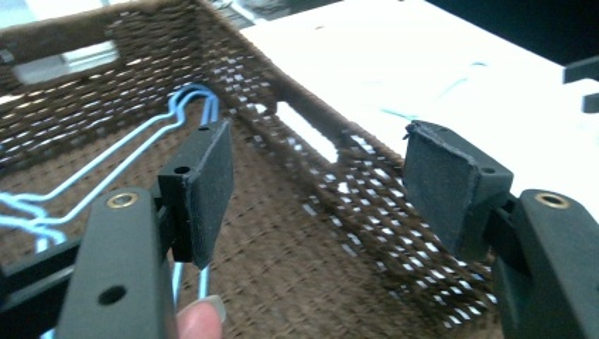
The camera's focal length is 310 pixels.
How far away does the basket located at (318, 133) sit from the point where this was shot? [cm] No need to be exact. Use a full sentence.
The camera depth at the basket located at (318, 133) is 24 centimetres.
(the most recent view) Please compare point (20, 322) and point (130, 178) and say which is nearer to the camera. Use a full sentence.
When point (20, 322) and point (130, 178) are compared by distance to the camera, the closer is point (20, 322).
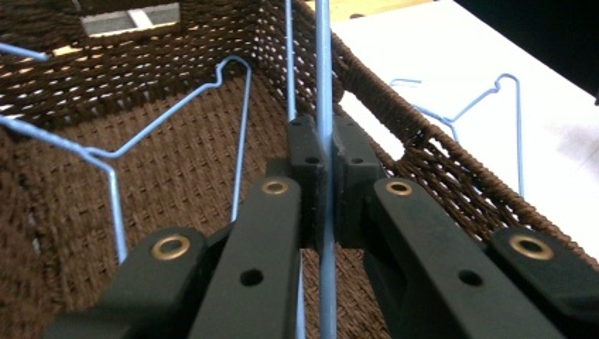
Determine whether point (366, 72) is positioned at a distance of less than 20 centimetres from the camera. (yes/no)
No.
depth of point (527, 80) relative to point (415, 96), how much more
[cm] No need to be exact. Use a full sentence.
Taking point (415, 96) as the reference, point (527, 80) is farther away by 10 centimetres.
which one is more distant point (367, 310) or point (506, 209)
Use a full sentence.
When point (367, 310) and point (506, 209) are compared by camera distance, the farther is point (367, 310).
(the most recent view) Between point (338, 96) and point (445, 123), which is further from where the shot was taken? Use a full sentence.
Of point (445, 123) and point (338, 96), the one sitting further away is point (445, 123).
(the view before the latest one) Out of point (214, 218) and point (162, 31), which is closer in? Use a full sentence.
Of point (214, 218) and point (162, 31), nearest the camera position is point (214, 218).
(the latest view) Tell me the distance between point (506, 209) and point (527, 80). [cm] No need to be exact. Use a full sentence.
Between point (506, 209) and point (527, 80), the distance is 46 centimetres.
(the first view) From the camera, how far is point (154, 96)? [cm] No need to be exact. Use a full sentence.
From where the picture was taken, point (154, 96) is about 36 centimetres away.
